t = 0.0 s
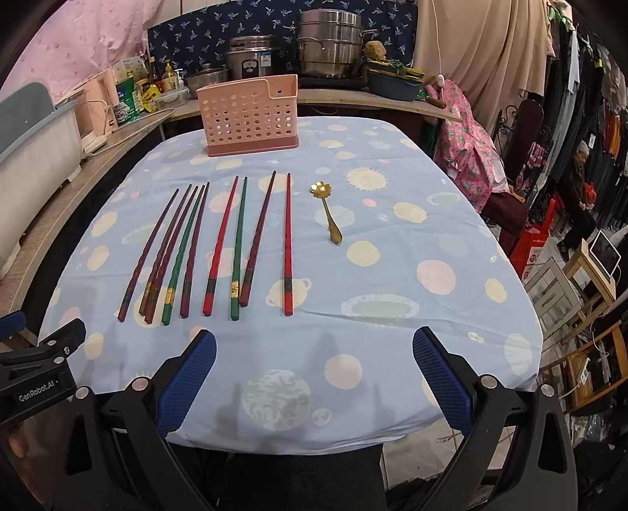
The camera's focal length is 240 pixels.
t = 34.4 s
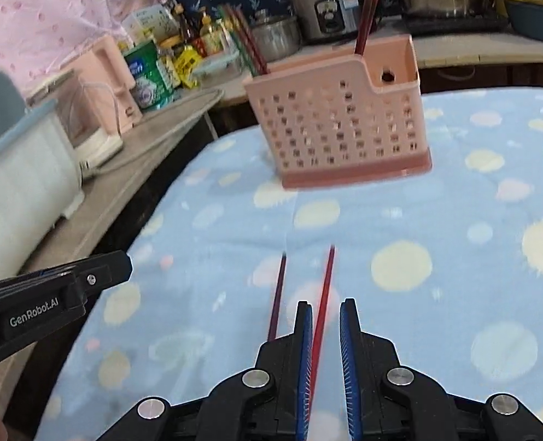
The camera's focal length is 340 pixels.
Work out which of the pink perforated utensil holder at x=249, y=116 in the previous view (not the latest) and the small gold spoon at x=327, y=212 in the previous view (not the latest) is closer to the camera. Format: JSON {"estimate": "small gold spoon"}
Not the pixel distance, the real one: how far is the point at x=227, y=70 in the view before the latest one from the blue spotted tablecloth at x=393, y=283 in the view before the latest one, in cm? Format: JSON {"estimate_cm": 109}
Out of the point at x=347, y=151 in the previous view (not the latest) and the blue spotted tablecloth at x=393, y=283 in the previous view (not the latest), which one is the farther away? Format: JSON {"estimate": "point at x=347, y=151 in the previous view (not the latest)"}
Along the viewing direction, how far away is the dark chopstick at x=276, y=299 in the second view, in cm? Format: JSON {"estimate_cm": 30}
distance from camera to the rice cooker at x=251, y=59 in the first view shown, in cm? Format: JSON {"estimate_cm": 71}
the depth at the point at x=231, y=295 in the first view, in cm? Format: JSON {"estimate_cm": 22}
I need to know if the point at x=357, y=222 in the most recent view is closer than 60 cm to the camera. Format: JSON {"estimate": true}
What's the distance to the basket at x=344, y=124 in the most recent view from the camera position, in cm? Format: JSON {"estimate_cm": 34}
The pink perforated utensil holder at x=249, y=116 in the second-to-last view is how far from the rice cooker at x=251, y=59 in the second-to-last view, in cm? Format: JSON {"estimate_cm": 69}
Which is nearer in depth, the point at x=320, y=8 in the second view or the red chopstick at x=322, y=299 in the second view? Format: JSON {"estimate": "red chopstick at x=322, y=299 in the second view"}
